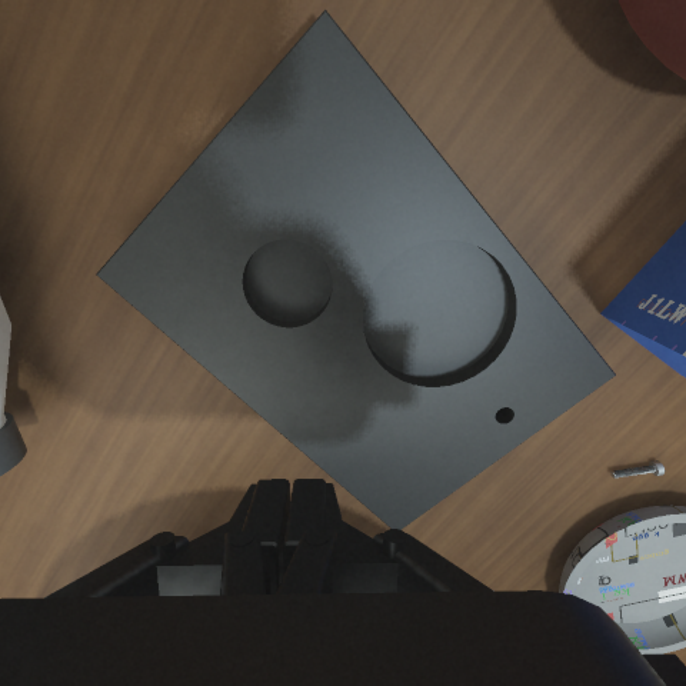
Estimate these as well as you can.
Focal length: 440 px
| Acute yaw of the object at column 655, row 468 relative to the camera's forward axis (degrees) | 83 degrees |
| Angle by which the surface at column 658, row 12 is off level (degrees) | 84 degrees |
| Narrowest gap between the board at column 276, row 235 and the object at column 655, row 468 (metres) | 0.05 m |
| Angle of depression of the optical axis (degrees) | 69 degrees |
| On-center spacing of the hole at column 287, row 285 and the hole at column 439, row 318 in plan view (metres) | 0.05 m |
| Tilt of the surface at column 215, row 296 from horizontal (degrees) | 0 degrees |
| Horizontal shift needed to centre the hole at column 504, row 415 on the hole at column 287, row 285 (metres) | 0.09 m |
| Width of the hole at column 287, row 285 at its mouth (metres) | 0.03 m |
